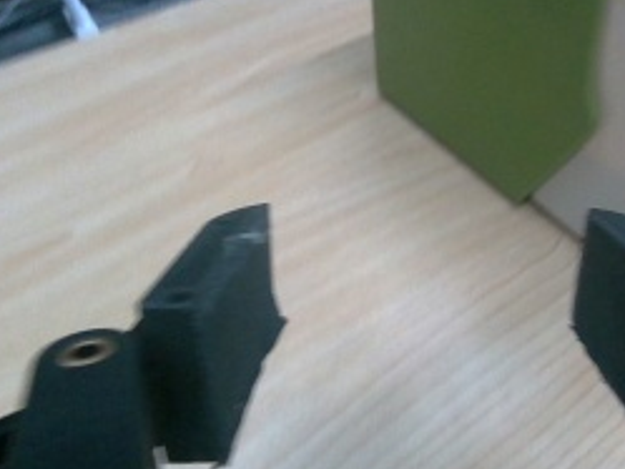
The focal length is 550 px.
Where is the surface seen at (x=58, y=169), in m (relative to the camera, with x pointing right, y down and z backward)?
(-0.140, -0.037, -0.321)

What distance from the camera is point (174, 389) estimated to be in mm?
76

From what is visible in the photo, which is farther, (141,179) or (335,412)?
(141,179)

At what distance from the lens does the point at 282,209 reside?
27.6cm

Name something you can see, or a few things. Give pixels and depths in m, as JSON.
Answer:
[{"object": "green lid", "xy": [485, 43], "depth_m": 0.217}]

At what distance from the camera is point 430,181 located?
272 mm

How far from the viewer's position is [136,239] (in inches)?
10.93

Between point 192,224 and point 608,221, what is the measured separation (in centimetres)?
22.1

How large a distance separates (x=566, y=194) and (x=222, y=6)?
12.22 inches

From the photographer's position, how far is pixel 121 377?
2.65 inches

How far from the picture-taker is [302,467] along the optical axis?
194 mm

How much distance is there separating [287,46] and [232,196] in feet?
0.466

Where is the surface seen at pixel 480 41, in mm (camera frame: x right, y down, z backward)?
(70, -80, -219)

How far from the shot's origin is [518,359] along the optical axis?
0.669 feet

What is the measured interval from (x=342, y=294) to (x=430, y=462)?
3.11 inches

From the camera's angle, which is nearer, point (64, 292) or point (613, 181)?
point (613, 181)

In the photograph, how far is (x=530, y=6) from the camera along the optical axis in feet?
0.610

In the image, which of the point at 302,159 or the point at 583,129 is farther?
the point at 302,159
